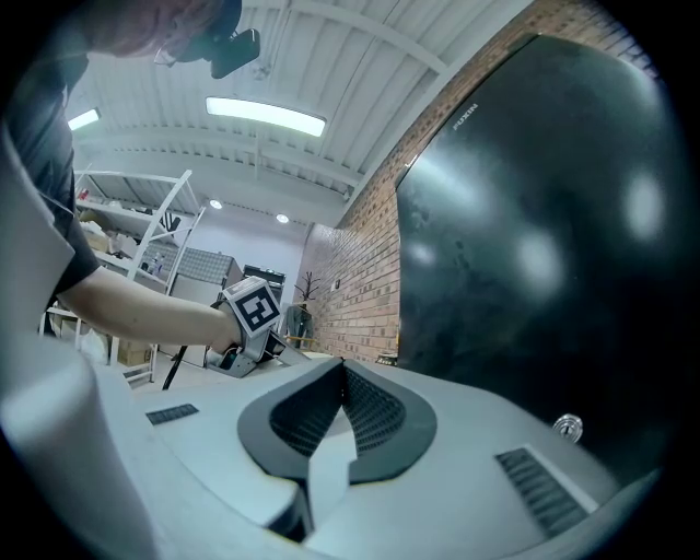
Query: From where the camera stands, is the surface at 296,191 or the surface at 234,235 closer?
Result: surface at 296,191
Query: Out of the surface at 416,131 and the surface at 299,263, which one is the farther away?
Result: surface at 299,263
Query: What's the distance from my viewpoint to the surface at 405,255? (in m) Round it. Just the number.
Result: 0.3
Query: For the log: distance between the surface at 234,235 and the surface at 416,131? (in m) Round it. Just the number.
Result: 5.7
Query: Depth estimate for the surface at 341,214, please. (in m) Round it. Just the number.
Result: 2.3
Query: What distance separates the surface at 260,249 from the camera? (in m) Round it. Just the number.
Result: 5.0
